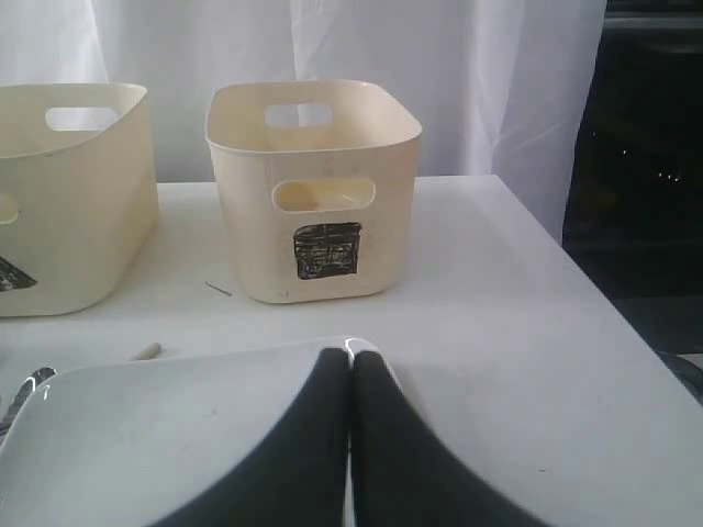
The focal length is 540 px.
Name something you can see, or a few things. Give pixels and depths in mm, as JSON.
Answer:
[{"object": "large white plate", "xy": [165, 439], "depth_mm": 338}]

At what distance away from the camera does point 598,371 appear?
1.305ft

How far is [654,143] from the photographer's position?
1227mm

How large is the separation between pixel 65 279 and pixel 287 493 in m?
0.442

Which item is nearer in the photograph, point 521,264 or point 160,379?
point 160,379

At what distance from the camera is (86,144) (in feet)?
1.365

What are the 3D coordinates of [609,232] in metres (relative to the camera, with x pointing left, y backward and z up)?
(-0.623, -1.312, 0.018)

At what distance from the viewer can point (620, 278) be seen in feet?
4.540

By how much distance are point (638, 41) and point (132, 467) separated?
3.996ft

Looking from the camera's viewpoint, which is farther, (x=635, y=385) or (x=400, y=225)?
(x=400, y=225)

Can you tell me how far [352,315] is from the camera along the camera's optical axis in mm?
460

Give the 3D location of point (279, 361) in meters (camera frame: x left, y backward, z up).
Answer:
(0.051, -0.395, -0.089)

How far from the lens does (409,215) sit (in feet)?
1.513

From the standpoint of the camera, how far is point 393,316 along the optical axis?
0.459 meters

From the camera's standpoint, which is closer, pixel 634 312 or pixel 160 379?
pixel 160 379

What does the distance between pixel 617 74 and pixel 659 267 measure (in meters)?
0.521

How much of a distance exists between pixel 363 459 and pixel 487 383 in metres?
0.326

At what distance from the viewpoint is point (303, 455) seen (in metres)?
0.075
